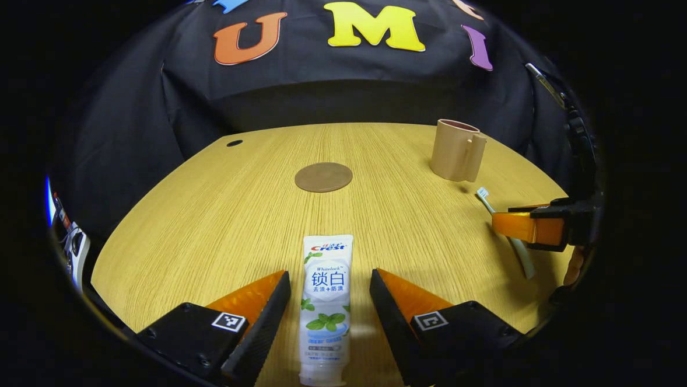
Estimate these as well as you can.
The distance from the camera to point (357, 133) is 46.0 cm.
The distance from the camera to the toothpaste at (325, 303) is 10.9 cm.
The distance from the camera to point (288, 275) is 12.7 cm.
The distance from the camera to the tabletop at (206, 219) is 18.8 cm.
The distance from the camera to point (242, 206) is 21.2 cm.
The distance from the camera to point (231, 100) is 47.4 cm.
